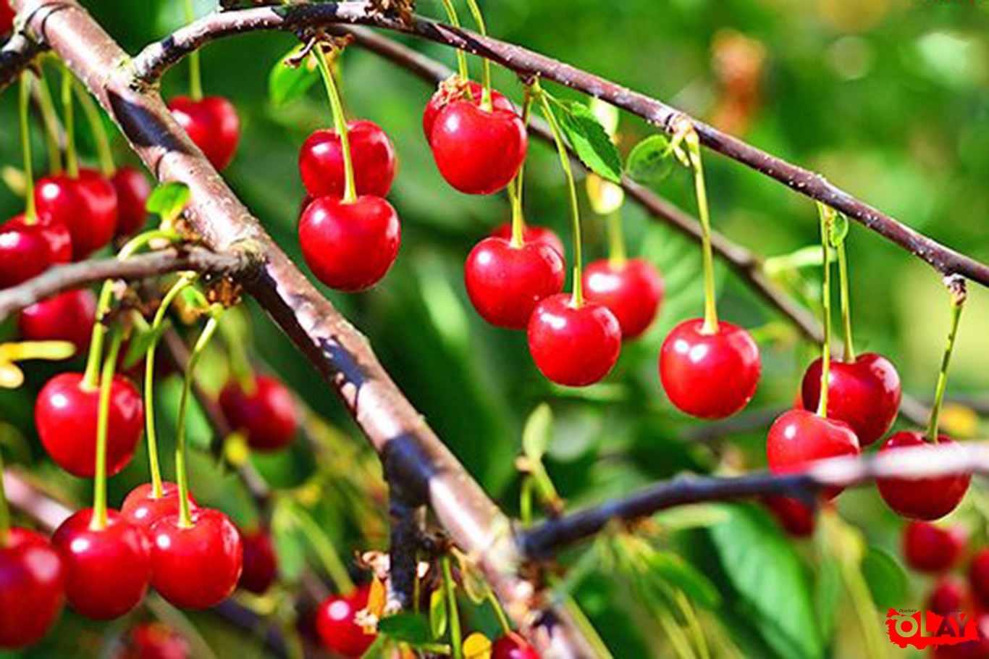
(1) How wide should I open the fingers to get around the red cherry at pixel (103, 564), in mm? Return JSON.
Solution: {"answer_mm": 19}
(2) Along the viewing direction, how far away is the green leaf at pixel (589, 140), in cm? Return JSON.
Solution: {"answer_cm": 41.7}
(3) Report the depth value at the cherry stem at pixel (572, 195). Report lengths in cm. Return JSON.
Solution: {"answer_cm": 43.3}
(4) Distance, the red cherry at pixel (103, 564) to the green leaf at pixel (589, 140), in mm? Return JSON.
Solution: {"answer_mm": 114}
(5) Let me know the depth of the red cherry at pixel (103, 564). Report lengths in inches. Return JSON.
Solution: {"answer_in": 15.6}
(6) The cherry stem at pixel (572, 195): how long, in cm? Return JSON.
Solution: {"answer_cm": 4.2}
